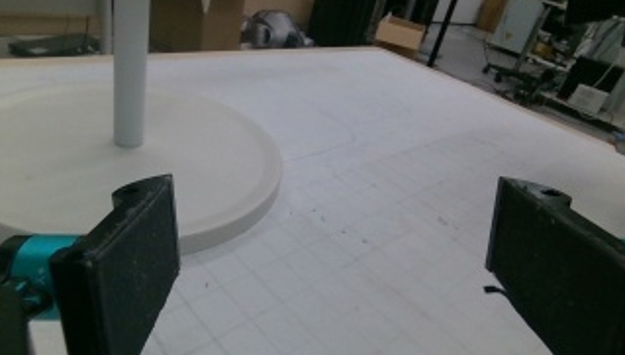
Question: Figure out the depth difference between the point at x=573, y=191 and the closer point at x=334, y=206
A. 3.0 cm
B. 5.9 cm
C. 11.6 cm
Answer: C

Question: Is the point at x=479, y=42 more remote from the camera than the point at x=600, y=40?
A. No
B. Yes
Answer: B

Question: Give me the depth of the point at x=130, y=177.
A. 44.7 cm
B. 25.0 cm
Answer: B

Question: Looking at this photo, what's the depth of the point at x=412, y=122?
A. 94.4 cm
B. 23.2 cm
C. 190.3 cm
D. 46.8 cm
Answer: D

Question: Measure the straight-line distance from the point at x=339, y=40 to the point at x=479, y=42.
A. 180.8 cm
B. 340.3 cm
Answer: A

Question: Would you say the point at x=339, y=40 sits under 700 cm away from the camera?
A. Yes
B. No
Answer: A

